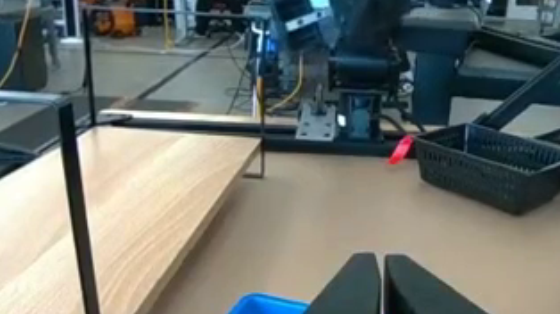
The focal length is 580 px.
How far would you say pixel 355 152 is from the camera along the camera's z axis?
2.641ft

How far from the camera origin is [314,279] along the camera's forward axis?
52.1 cm

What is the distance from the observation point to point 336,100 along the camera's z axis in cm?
79.6

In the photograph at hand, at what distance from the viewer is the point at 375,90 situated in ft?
2.502

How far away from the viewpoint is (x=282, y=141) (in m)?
0.816

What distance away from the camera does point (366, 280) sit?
9.0 centimetres

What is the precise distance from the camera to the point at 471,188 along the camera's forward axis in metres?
0.678
